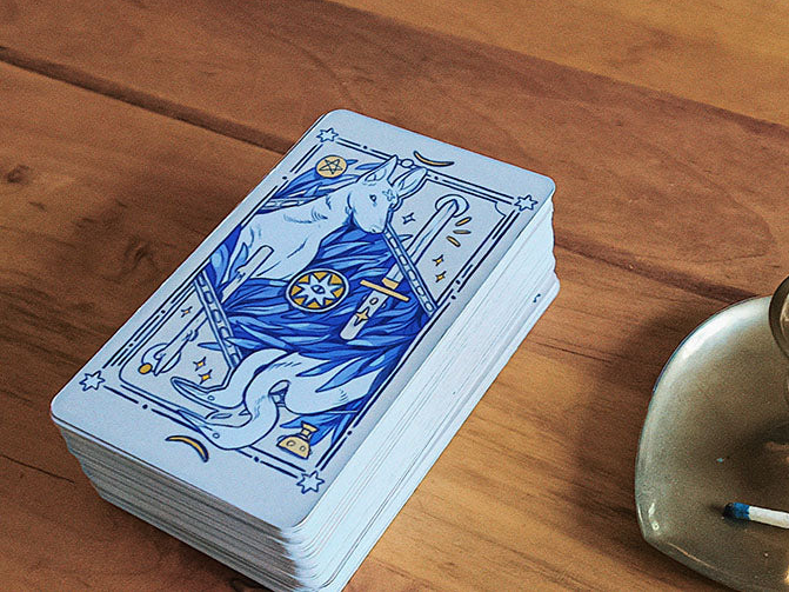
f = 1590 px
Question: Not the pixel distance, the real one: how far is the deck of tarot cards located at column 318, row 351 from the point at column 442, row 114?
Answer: 12.6 cm

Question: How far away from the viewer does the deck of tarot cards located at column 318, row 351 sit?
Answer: 39.0 cm

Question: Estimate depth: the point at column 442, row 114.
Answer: 49.5 cm

